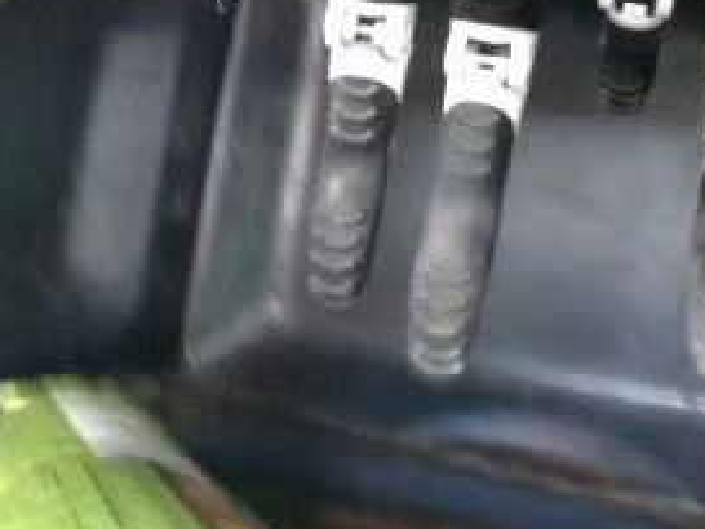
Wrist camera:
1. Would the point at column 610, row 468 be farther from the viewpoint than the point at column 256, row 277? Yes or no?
No.
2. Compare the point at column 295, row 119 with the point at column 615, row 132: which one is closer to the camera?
point at column 615, row 132
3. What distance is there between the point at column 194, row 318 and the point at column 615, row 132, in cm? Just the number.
17.7
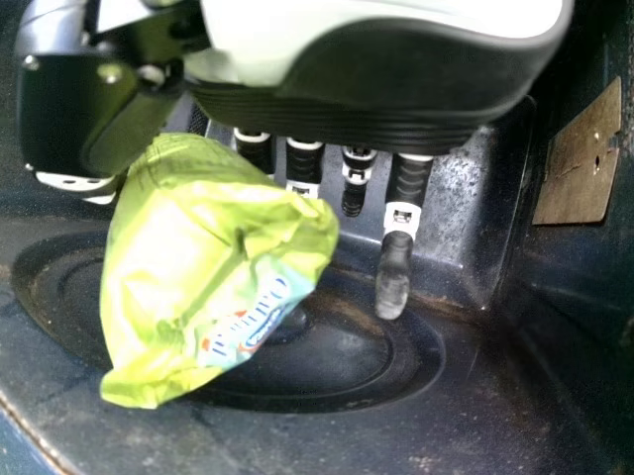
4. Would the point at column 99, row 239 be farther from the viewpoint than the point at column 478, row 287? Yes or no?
No.
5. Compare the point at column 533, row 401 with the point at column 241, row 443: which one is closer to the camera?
point at column 241, row 443
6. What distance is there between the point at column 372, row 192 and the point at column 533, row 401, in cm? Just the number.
23.4
